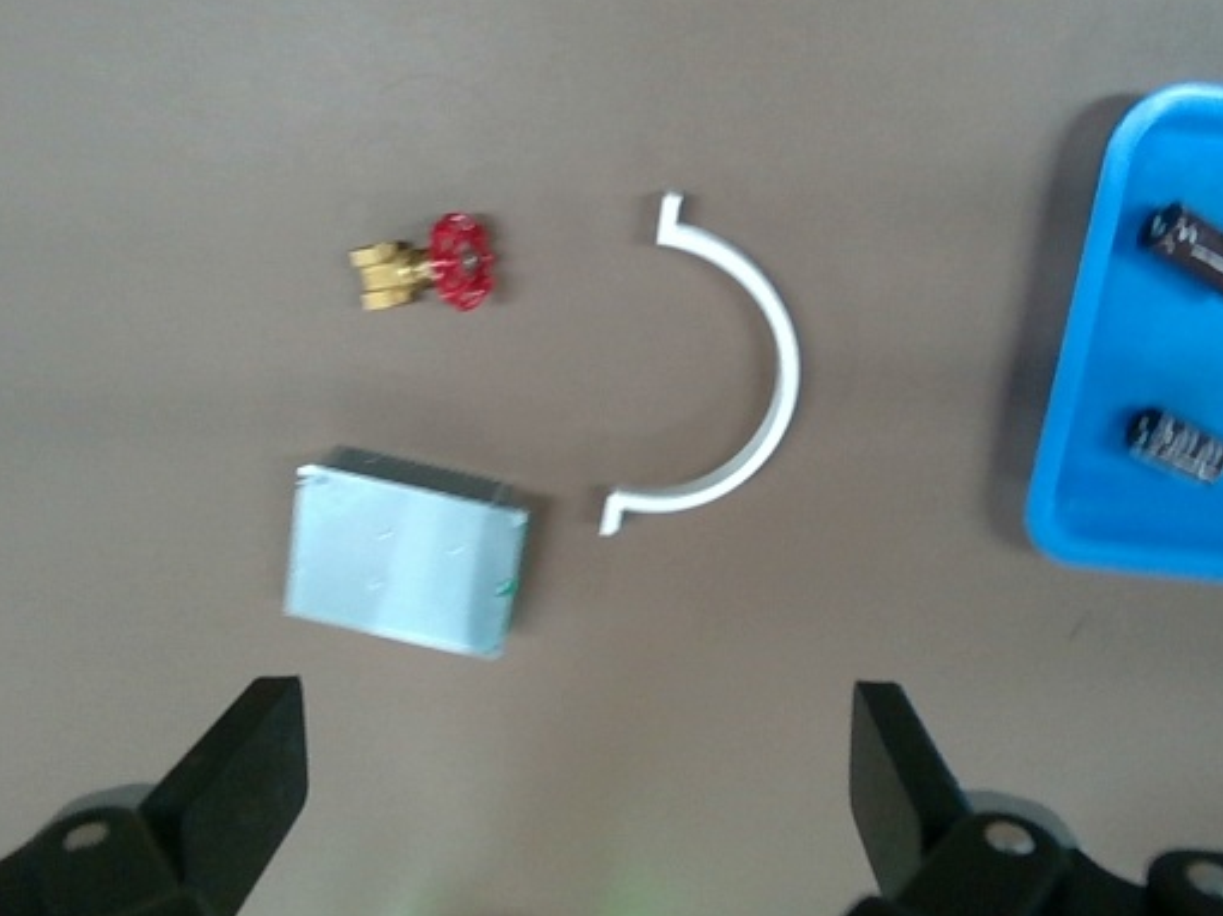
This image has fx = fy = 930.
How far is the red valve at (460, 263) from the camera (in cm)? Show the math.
True size: about 5.1 cm
Edge pixels: (460, 214), (460, 310)
Size in the image = 310 - 214 = 96 px
Distance = focal length * true size / size in the image = 930 * 5.1 / 96 = 49.4 cm
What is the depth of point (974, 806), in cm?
11.7
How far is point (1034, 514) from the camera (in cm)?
52.0
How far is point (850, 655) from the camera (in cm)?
58.7
